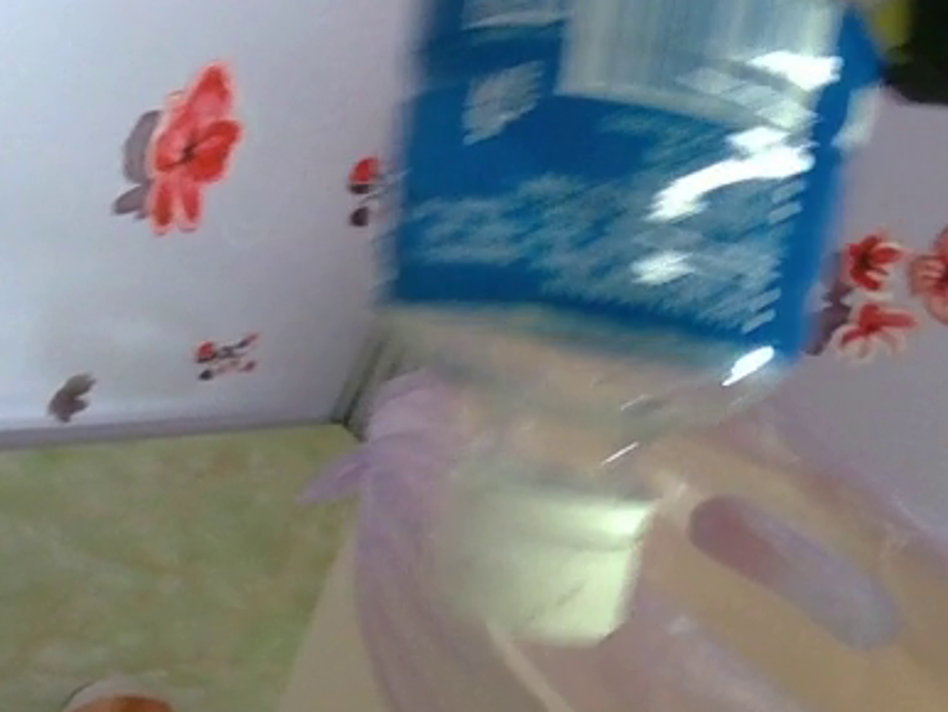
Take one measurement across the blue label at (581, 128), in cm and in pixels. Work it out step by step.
Real size ≈ 5.4 cm
Opposite edges: (415, 97), (839, 178)
Size in the image = sqrt((839 - 415)^2 + (178 - 97)^2) = 432 px
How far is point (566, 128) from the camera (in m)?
0.111
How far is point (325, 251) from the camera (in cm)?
80.6
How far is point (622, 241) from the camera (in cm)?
11.3
